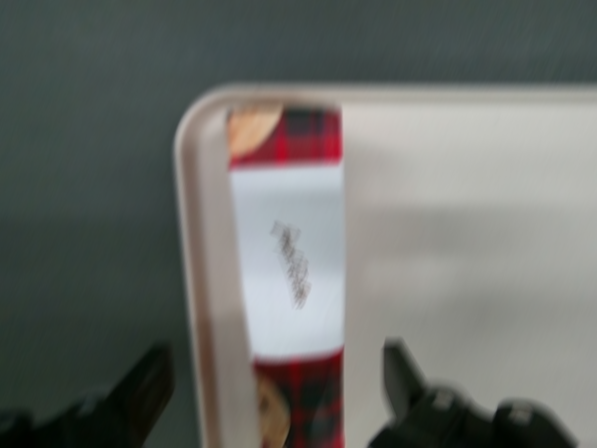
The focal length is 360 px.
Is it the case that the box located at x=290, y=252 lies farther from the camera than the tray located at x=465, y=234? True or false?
false

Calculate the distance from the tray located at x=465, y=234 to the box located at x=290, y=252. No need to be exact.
The tray located at x=465, y=234 and the box located at x=290, y=252 are 12 centimeters apart.

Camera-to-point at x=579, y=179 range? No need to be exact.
The point at x=579, y=179 is at a depth of 22 centimeters.

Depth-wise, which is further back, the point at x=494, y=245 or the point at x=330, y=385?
Of the point at x=494, y=245 and the point at x=330, y=385, the more remote from the camera is the point at x=494, y=245.

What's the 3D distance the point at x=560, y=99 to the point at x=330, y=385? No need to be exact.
Taking depth into account, the point at x=560, y=99 and the point at x=330, y=385 are 20 centimeters apart.

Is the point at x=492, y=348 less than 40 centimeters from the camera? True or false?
true

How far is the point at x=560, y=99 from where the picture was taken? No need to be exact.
From the viewpoint of this photo, the point at x=560, y=99 is 20 centimeters away.

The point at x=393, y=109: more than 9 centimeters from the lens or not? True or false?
true

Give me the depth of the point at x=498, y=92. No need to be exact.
Looking through the camera, the point at x=498, y=92 is about 20 centimeters away.

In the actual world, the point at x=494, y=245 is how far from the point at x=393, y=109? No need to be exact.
The actual distance between the point at x=494, y=245 and the point at x=393, y=109 is close to 10 centimeters.

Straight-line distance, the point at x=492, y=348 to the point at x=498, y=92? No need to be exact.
Taking depth into account, the point at x=492, y=348 and the point at x=498, y=92 are 16 centimeters apart.

